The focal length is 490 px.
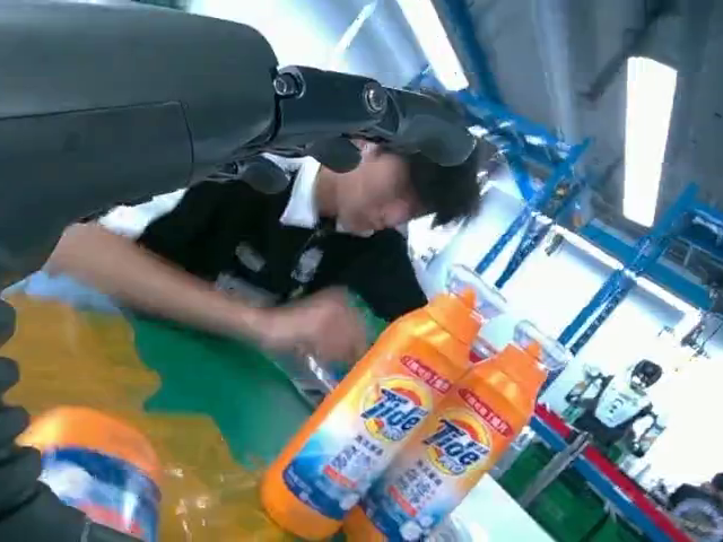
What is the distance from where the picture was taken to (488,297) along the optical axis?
447 millimetres

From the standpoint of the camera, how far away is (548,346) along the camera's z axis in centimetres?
49.3

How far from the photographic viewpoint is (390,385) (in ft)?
1.422

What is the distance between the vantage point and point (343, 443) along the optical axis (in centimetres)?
44.2
